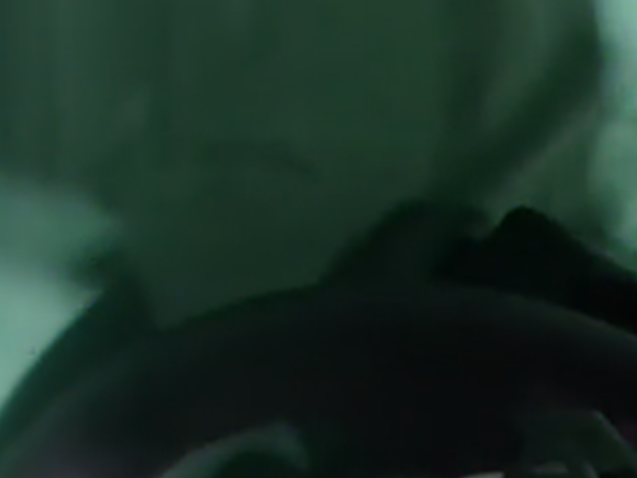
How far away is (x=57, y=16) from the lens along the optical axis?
1.188 feet

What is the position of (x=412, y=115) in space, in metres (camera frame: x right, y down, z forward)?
(0.029, -0.037, 0.400)

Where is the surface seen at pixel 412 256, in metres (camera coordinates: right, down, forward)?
(0.030, 0.006, 0.420)

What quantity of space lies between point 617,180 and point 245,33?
133 mm

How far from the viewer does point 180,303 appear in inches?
16.00

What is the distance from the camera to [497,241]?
39.4 centimetres

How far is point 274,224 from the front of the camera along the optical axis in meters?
0.403

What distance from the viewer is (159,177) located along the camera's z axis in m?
0.388

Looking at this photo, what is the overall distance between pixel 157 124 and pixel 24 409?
0.319 feet

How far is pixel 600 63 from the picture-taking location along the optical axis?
40.8cm

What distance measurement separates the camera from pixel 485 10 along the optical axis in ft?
1.286

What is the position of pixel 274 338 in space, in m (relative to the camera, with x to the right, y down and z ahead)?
(-0.010, 0.022, 0.292)

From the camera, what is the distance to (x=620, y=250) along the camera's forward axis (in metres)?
0.437

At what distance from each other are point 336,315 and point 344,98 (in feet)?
0.384

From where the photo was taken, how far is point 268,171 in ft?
1.300
